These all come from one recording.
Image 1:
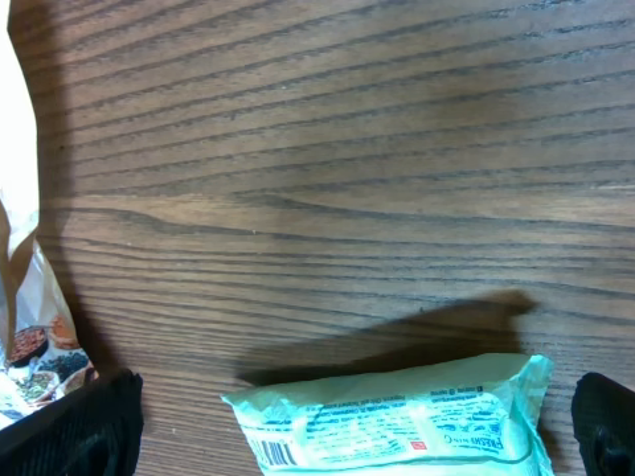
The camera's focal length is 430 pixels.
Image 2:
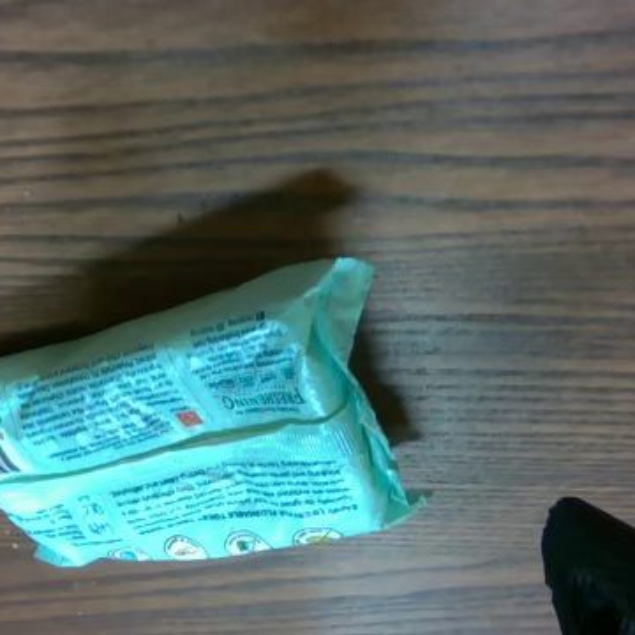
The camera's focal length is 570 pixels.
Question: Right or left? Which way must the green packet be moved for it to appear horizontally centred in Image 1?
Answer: left

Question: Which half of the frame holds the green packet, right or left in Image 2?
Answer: left

